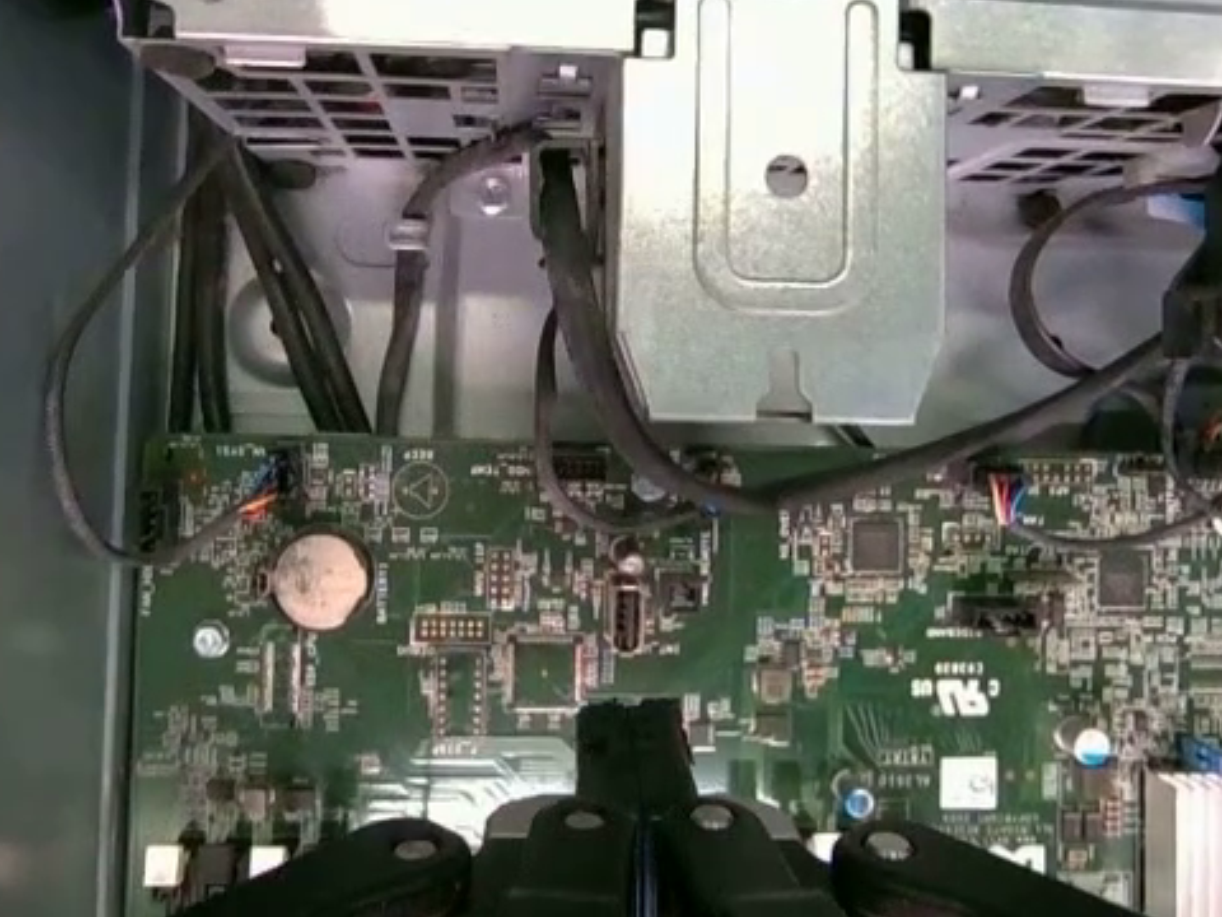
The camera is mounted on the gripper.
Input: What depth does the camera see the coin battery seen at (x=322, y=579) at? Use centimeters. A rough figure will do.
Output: 21
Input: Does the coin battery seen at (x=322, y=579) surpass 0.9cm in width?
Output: Yep
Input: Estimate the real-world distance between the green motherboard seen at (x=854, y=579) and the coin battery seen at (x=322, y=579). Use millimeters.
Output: 117
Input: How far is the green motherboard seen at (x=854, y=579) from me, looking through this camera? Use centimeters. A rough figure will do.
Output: 23
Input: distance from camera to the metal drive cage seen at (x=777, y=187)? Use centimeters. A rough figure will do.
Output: 15
